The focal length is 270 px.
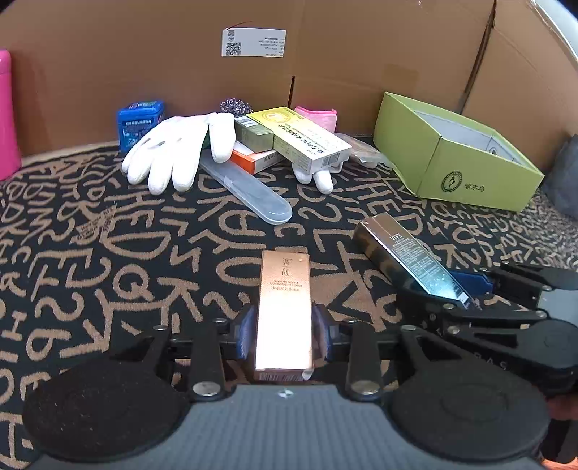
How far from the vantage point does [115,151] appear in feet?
0.934

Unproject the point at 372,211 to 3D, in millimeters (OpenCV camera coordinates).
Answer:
(91, -34, 268)

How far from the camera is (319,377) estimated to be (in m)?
0.138

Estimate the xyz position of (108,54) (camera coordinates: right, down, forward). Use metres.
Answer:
(-0.228, -0.245, 0.223)

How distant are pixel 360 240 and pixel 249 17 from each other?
29.8 centimetres

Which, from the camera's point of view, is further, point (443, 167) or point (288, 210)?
point (443, 167)

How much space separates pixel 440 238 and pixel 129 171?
333mm

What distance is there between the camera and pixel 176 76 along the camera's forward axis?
27.9cm

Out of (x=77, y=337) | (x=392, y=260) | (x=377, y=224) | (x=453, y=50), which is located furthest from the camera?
(x=453, y=50)

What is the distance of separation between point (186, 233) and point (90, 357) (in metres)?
0.122

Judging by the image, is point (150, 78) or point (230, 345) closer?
point (230, 345)

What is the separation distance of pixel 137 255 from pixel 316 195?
180 millimetres

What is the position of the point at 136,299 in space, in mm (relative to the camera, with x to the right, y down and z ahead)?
(-101, 37, 159)

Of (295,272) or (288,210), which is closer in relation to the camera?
(295,272)

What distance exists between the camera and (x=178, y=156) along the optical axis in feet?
0.794

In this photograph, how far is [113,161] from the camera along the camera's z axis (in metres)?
0.266

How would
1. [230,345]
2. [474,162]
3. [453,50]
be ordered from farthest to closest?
[453,50]
[474,162]
[230,345]

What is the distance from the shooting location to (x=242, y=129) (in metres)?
0.278

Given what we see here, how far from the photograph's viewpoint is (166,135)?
10.02 inches

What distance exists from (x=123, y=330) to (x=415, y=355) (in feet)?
0.525

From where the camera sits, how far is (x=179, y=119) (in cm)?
28.0

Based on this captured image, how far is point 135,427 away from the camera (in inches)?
1.62

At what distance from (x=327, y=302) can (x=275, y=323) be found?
6.6 cm
